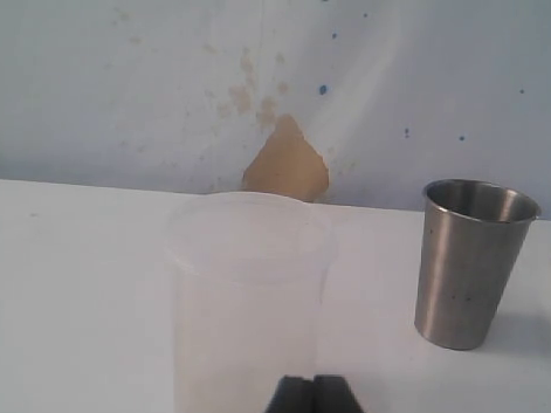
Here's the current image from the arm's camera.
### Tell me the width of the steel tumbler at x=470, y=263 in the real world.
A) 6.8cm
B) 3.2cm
A)

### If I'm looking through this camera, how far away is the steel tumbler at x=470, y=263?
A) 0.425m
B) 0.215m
A)

